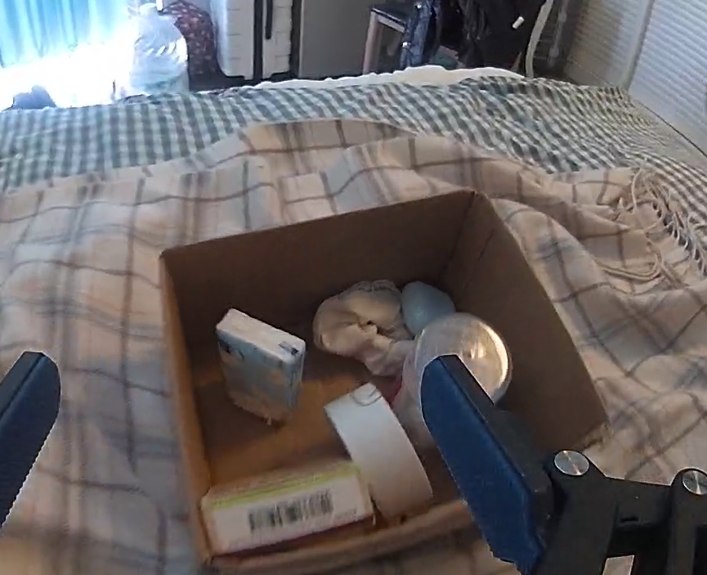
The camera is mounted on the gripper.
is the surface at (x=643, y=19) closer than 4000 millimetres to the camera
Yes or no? yes
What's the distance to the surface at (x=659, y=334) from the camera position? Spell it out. three hundred eighty-seven millimetres
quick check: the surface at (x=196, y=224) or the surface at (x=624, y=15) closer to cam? the surface at (x=196, y=224)
